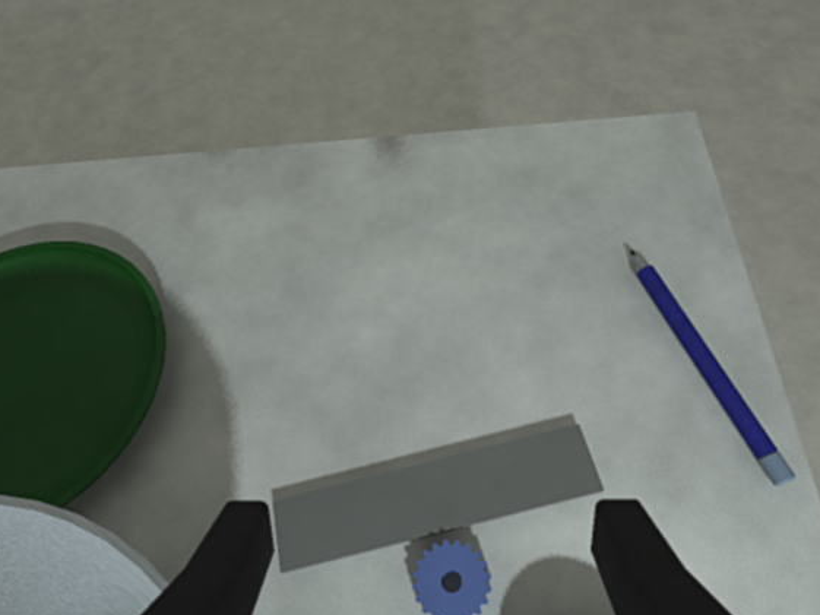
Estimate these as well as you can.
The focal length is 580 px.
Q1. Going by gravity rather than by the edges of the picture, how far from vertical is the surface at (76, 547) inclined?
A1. Around 29°.

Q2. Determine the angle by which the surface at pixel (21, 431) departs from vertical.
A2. Around 90°.

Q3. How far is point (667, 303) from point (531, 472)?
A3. Around 11.3 centimetres.

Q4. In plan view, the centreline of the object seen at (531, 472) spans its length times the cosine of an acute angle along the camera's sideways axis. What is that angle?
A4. Around 13°.

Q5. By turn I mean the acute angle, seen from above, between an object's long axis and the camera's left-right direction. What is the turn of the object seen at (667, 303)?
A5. Around 71°.

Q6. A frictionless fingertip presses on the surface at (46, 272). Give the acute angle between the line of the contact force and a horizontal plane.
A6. Around 67°.

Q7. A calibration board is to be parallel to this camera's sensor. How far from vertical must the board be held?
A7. Around 60°.

